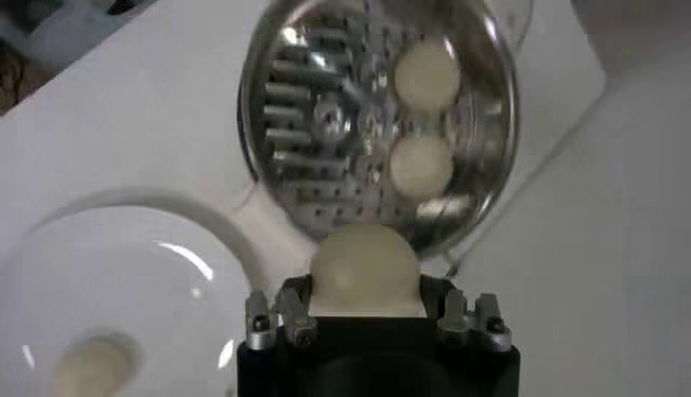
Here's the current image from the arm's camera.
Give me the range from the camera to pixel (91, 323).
45.2 centimeters
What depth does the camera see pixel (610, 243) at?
55.9 centimeters
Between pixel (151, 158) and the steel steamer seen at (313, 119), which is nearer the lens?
The steel steamer seen at (313, 119)
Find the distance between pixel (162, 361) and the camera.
48.7 centimeters
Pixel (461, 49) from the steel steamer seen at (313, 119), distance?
18.8 centimeters
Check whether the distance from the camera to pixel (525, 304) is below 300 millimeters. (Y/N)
N
